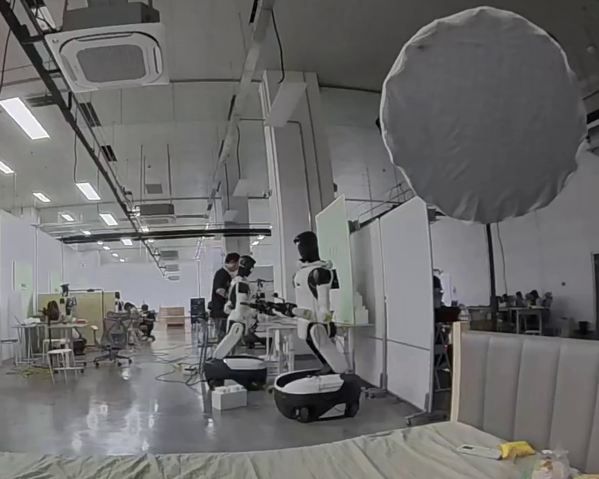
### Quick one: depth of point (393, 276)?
3.837 m.

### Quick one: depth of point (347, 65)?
7.153 m.

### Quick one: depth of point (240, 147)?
8.240 m.

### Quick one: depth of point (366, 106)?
8.423 m.

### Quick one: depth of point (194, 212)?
8.682 m.

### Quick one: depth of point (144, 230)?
8.250 m.

